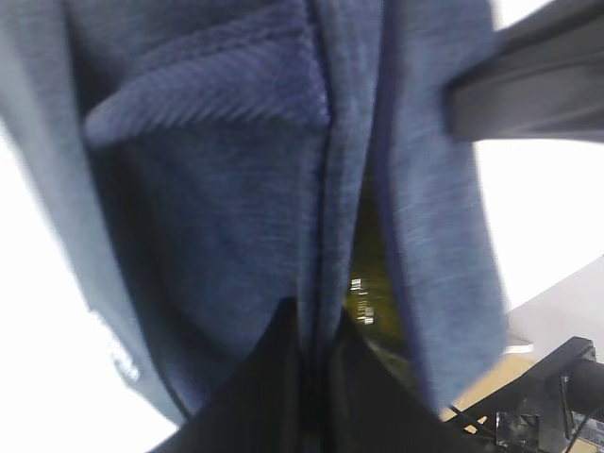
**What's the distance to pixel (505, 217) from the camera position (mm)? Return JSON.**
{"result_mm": 555}

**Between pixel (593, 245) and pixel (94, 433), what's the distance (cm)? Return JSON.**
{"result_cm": 65.4}

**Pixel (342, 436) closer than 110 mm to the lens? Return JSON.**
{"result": true}

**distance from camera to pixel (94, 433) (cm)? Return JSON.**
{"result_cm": 33.1}

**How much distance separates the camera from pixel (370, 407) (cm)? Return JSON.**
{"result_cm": 7.2}

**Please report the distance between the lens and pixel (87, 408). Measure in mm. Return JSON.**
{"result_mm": 327}

